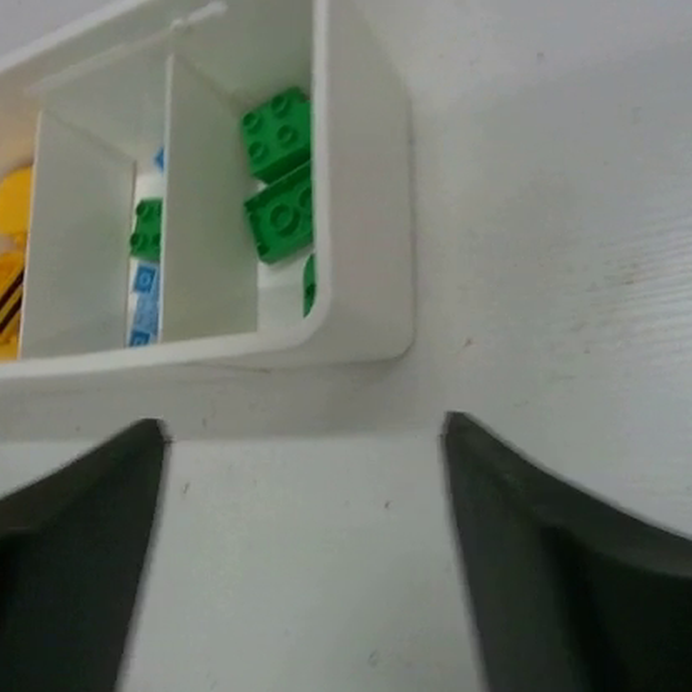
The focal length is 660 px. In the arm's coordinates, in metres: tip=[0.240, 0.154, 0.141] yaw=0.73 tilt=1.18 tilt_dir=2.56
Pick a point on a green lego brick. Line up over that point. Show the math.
Green lego brick: at (277, 130)
Where the gripper would land: (481, 455)
Offset right in the image ≈ -0.069 m
Offset up in the image ≈ 0.140 m
Image right, in the arm's axes = (cos(yaw), sin(yaw)) = (cos(0.73), sin(0.73)) = (0.745, 0.667)
Image up, in the arm's axes = (-sin(yaw), cos(yaw)) = (-0.667, 0.745)
Move = offset right * image right + offset up * image up = -0.069 * (0.745, 0.667) + 0.140 * (-0.667, 0.745) = (-0.145, 0.058) m
Goal = tip + move = (0.240, 0.154) + (-0.145, 0.058) = (0.095, 0.212) m
Length of the move = sqrt((-0.145)^2 + 0.058^2) = 0.156 m
Lined up to begin with (within 0.02 m)? 0.156 >= 0.02, so no
